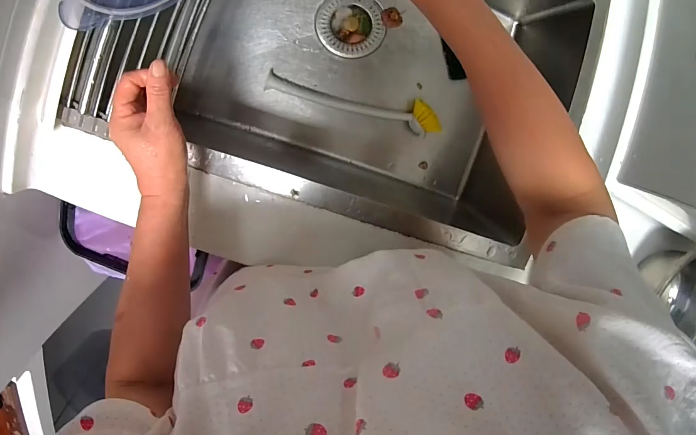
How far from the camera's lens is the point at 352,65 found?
0.581 meters

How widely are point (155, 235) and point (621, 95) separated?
543 mm

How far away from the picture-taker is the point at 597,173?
257 millimetres

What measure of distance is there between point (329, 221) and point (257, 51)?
0.314 meters

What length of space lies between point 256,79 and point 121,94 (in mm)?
329

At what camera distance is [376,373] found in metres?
0.196

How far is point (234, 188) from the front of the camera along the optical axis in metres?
0.403

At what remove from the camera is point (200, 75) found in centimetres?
55.6

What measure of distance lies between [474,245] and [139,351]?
0.379 meters

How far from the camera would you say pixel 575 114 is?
0.415 meters

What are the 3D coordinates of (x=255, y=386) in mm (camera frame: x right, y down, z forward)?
(-52, 98, 203)

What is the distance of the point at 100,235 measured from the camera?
54.2cm

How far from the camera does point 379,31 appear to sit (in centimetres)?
56.4

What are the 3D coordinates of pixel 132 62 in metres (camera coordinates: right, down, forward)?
(-0.225, -0.160, 0.337)

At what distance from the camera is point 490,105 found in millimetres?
282

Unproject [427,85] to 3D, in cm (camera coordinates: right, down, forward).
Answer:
(13.0, -21.4, 59.8)
